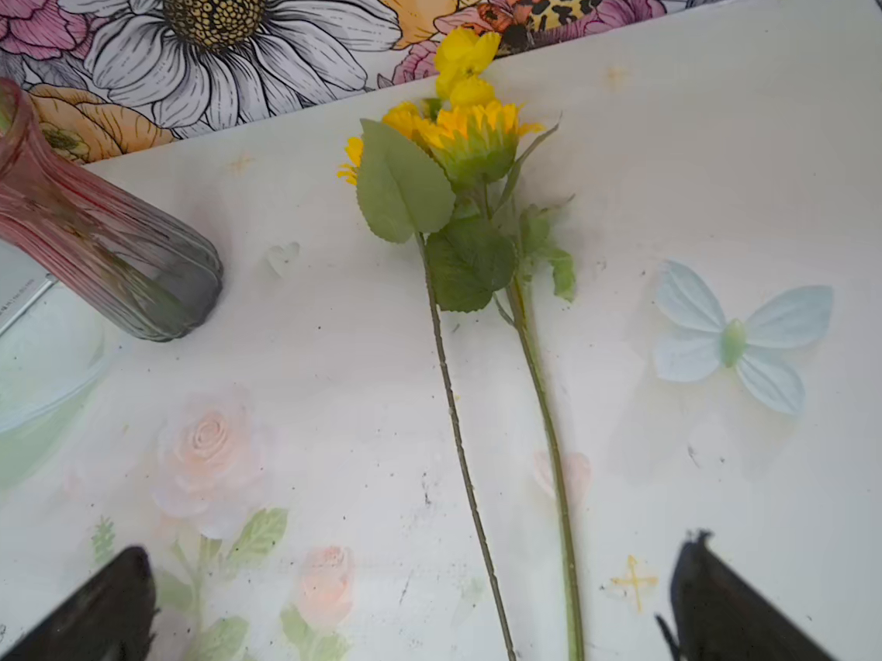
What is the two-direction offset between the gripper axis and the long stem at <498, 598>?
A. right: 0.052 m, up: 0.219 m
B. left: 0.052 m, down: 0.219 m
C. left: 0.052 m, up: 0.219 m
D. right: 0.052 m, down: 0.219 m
D
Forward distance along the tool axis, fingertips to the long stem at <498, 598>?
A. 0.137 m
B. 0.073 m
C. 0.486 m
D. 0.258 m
A
